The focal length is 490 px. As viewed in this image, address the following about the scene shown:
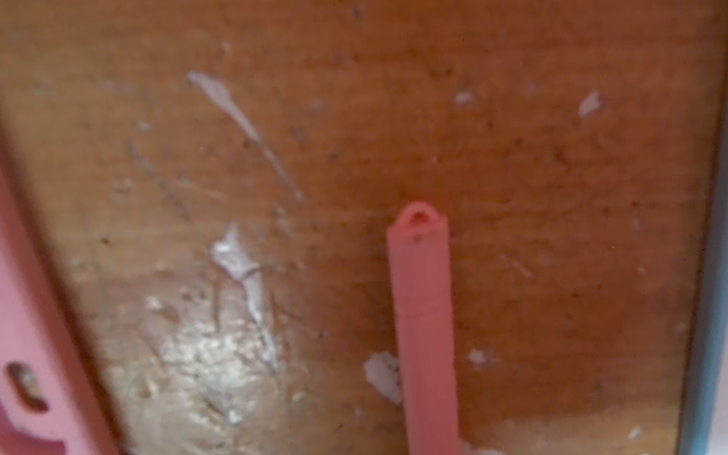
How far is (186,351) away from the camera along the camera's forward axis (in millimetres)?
81

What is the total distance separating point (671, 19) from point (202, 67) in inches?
2.32

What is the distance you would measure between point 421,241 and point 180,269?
0.116 feet

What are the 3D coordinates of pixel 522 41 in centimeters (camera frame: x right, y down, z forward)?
(2.0, -2.2, 6.1)

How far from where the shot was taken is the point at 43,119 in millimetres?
71

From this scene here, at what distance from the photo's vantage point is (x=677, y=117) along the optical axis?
0.202 feet

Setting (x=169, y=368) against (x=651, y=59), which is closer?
(x=651, y=59)

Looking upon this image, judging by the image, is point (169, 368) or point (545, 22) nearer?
point (545, 22)

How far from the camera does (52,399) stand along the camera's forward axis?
82 millimetres

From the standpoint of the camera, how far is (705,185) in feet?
0.210

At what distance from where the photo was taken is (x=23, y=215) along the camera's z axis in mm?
76

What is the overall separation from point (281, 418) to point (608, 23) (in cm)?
7.4

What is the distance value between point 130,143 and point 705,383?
0.092m

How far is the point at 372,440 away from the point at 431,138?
49 millimetres

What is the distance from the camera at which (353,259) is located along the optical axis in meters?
0.073

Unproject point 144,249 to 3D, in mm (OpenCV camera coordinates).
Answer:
(-30, 3, 76)

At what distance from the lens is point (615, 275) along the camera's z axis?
7.0 centimetres

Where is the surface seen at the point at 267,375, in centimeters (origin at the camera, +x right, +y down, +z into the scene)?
(-1.5, 2.2, 8.1)

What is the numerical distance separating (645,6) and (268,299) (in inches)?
2.49

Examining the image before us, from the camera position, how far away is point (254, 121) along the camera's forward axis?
2.70 inches
